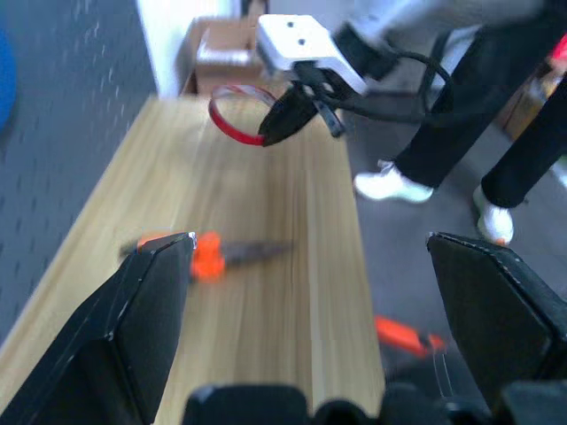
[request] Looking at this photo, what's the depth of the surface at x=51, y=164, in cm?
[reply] Around 30.1 cm.
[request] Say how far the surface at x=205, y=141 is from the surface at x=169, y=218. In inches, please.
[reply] Around 5.5 in.
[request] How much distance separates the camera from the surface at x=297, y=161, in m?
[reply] Around 0.436 m.
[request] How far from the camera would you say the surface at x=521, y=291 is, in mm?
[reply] Around 68 mm.
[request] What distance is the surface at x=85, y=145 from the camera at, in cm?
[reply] Around 35.4 cm.
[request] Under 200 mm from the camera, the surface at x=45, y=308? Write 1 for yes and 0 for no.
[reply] 0
